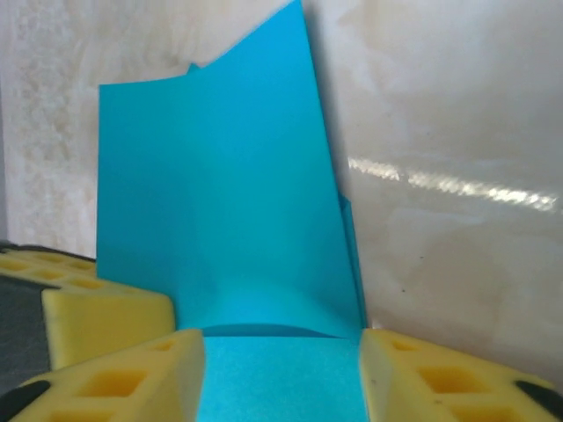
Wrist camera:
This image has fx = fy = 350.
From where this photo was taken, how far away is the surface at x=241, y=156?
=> Looks like 12 cm.
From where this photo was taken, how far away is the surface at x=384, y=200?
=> Looks like 9 cm.
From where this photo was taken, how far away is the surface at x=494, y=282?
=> Looks like 7 cm.
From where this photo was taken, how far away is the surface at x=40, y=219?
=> Looks like 35 cm.
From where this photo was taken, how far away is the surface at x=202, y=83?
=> Looks like 13 cm.
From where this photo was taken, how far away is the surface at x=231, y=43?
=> Looks like 13 cm.
